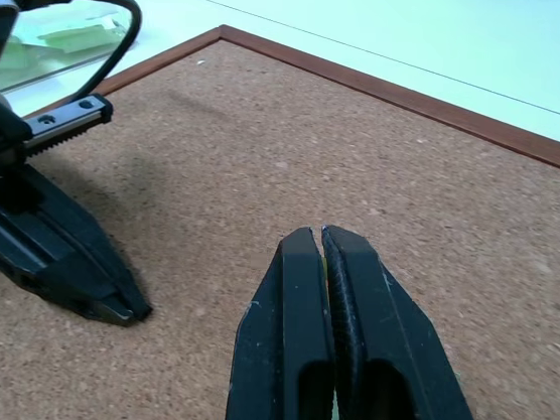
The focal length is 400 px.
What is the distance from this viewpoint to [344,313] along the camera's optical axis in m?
0.070

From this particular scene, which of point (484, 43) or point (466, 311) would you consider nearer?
point (466, 311)

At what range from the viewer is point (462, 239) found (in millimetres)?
162

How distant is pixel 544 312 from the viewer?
0.452 ft

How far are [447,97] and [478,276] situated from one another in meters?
0.149

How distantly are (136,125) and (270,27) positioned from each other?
0.176 m

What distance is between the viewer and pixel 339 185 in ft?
0.615

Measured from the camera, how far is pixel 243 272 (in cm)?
15.8

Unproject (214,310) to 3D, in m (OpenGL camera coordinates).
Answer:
(-0.024, -0.037, -0.148)

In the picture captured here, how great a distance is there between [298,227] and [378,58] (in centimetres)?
18.7

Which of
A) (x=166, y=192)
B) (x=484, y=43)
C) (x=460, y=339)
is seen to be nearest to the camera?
(x=460, y=339)

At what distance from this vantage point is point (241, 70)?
273 millimetres

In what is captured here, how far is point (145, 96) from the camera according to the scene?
0.258 metres

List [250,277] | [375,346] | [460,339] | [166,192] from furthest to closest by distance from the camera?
1. [166,192]
2. [250,277]
3. [460,339]
4. [375,346]

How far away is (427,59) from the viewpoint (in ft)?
0.955

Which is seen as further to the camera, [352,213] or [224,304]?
[352,213]

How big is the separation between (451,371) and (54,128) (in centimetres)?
16.4

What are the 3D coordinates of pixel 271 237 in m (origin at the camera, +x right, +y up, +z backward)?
(-0.004, -0.012, -0.169)

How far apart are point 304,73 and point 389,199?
12.6cm

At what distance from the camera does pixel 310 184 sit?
189mm

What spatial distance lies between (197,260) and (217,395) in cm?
5.5

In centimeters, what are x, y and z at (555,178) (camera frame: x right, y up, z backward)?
(12.7, 1.4, -18.2)

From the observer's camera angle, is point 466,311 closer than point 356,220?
Yes
